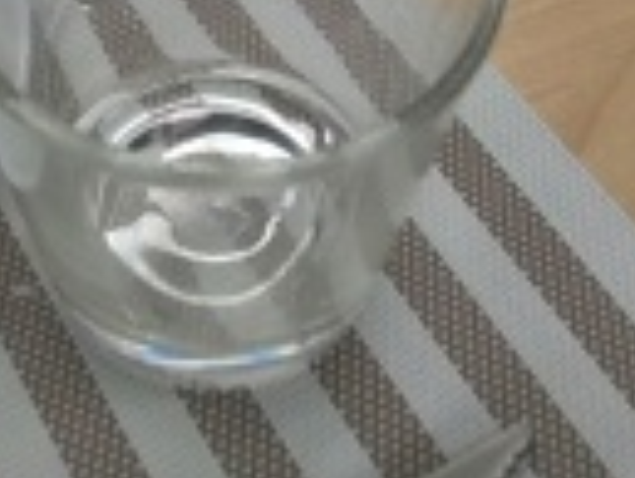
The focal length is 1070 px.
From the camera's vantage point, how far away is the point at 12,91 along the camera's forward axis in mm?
123

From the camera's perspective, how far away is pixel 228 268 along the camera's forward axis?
0.468 feet

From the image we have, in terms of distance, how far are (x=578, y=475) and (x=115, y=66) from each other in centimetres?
11.1

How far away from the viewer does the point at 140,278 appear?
14.6 cm

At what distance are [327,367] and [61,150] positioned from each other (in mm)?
89

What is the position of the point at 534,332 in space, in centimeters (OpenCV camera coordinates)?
(4.0, 1.7, 20.4)

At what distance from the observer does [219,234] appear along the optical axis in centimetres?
13.3

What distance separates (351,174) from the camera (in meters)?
0.13

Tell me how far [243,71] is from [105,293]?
7.2cm

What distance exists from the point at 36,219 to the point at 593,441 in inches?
4.17

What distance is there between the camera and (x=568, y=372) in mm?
201

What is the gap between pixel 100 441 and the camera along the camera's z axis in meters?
0.19

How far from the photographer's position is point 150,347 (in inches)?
6.74

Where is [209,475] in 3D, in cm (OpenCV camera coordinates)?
(-1.9, 4.0, 18.7)

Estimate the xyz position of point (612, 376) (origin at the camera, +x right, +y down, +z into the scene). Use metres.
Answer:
(0.053, 0.024, 0.202)

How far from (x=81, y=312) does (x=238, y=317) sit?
31mm

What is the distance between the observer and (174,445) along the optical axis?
18.9 cm

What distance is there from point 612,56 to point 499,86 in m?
0.03
